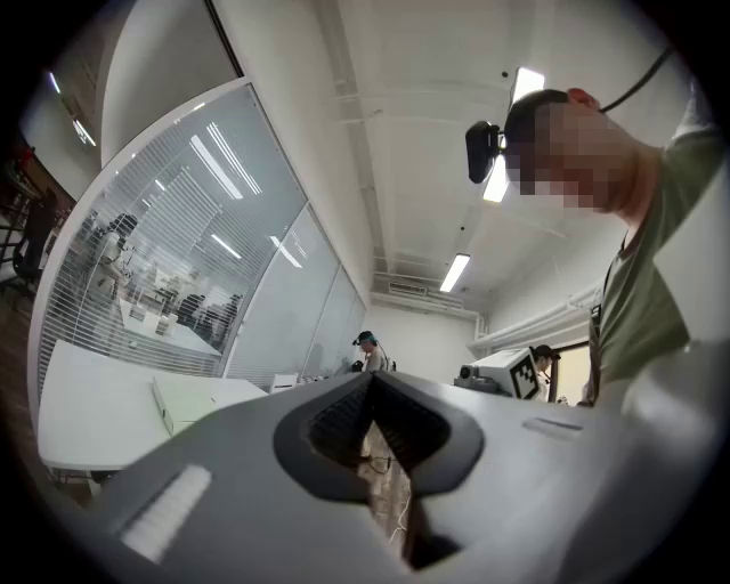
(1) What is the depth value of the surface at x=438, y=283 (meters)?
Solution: 3.84 m
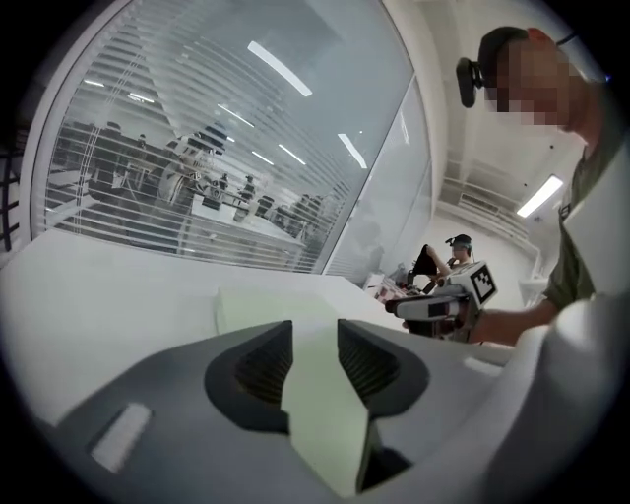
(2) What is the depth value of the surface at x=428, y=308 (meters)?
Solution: 0.18 m
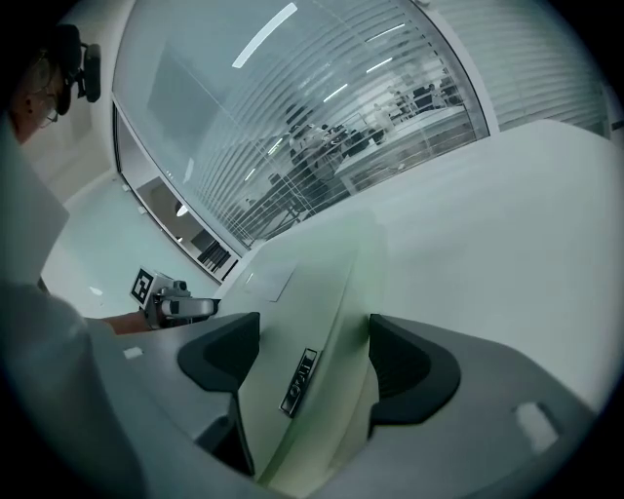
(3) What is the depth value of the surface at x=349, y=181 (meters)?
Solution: 0.37 m
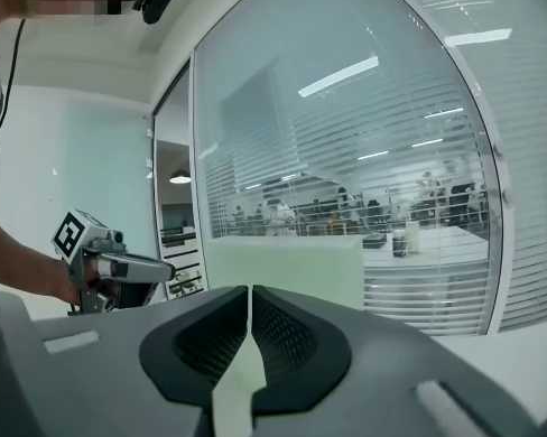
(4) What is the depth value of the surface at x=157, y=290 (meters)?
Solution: 1.38 m
